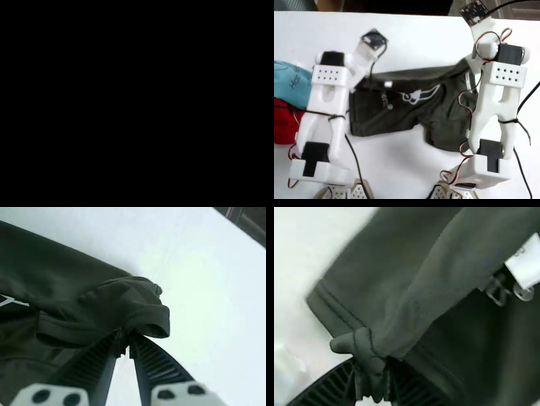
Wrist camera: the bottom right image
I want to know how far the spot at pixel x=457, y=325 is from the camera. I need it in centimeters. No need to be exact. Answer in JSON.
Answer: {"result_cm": 21}
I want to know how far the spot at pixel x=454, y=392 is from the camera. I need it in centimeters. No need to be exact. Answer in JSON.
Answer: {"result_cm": 21}
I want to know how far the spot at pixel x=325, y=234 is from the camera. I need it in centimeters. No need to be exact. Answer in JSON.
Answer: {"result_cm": 22}
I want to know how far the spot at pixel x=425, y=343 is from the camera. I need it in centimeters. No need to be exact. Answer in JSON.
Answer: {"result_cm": 21}
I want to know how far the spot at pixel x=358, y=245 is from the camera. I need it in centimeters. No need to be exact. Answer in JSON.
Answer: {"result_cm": 21}
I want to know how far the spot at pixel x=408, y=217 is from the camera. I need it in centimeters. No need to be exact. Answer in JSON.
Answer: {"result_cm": 21}
